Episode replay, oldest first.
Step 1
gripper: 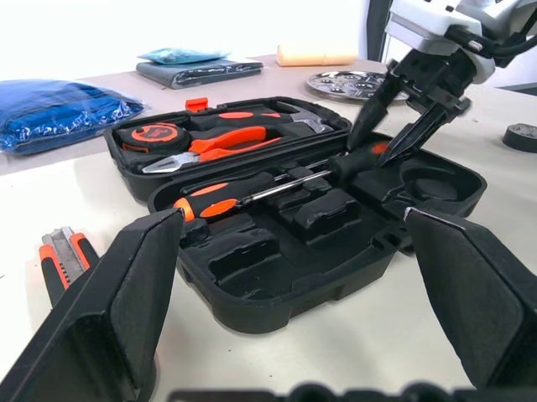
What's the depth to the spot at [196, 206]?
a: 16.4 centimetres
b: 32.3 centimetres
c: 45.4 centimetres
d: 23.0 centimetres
d
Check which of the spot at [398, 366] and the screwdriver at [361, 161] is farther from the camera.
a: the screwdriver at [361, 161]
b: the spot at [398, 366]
a
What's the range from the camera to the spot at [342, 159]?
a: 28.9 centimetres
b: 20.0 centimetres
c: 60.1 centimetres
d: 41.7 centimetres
a
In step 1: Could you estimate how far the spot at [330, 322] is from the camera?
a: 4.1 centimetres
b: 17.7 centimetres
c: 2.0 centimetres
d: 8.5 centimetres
b
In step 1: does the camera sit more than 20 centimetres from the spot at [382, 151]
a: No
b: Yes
b
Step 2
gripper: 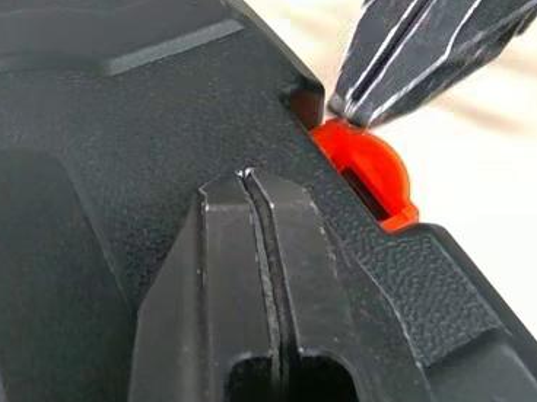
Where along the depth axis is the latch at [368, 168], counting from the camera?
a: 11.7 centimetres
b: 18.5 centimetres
a
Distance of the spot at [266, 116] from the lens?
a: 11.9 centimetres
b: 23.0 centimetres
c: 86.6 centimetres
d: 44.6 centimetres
a
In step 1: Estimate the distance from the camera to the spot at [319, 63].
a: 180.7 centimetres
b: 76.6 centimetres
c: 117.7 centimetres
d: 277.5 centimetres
b
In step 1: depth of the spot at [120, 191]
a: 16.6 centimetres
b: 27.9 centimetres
b
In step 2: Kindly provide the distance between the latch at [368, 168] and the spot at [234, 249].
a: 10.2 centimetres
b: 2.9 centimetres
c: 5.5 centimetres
c
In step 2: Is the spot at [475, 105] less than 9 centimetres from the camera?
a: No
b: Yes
a
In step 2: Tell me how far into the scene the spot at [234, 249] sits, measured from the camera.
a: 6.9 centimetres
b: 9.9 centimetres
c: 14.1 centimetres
a
